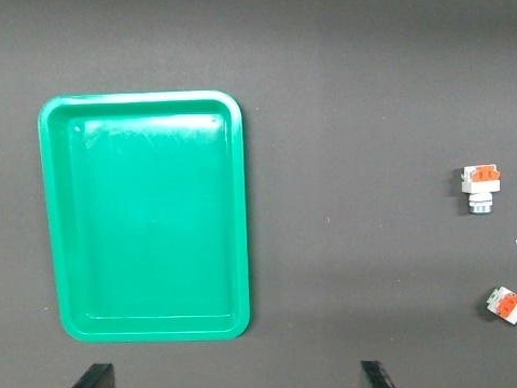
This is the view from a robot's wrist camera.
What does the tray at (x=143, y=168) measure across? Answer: I'd put it at 10.3in.
